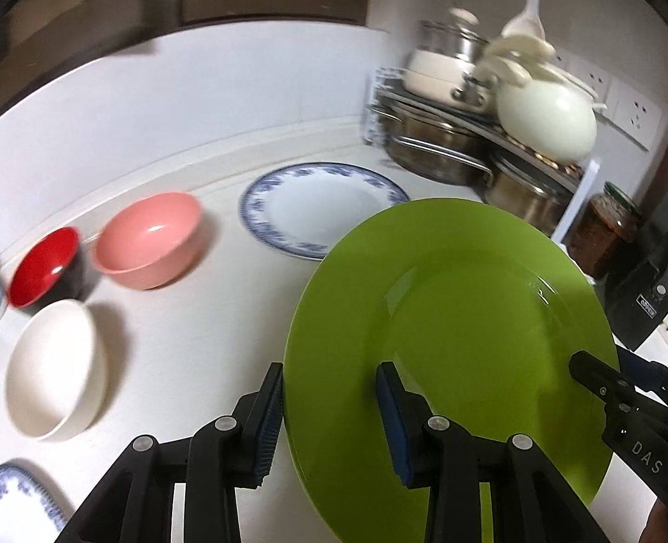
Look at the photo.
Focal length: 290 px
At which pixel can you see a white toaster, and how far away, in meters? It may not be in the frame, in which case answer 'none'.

none

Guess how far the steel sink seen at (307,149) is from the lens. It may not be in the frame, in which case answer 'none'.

none

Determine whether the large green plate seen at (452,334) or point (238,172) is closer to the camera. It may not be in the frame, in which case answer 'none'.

The large green plate seen at (452,334).

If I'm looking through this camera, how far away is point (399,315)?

0.142 m.

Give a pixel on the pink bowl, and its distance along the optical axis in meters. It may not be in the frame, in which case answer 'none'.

(149,241), 0.268 m

